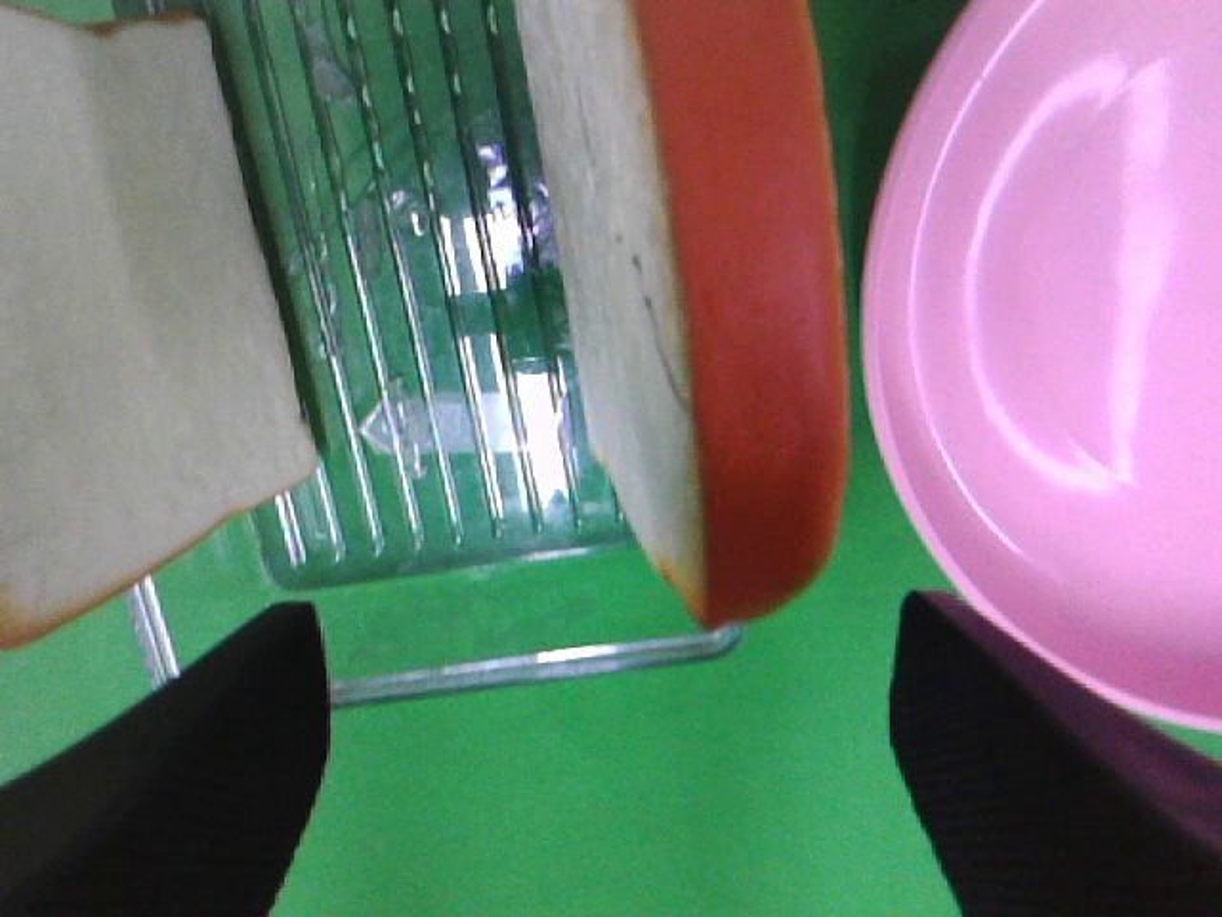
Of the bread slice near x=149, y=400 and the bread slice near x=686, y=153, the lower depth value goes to the bread slice near x=686, y=153.
